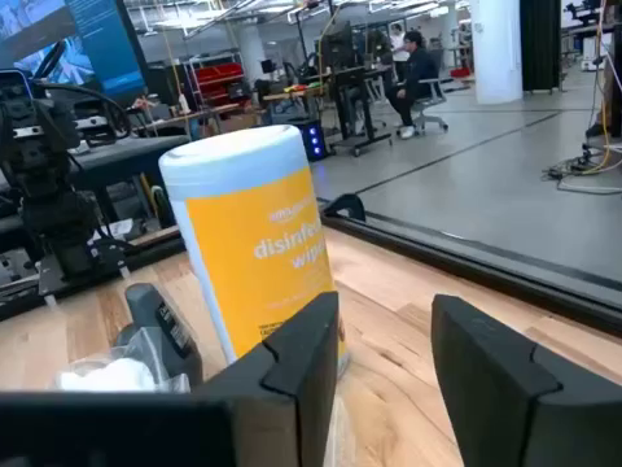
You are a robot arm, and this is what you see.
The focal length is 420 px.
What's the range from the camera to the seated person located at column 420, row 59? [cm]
About 556.7 centimetres from the camera.

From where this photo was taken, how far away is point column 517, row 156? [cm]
401.0 centimetres, roughly.

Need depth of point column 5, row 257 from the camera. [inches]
Depth: 42.0 inches.

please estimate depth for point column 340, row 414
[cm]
Close to 32.9 centimetres.

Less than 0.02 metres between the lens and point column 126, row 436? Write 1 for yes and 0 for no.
0

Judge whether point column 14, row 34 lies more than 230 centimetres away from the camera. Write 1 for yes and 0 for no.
0

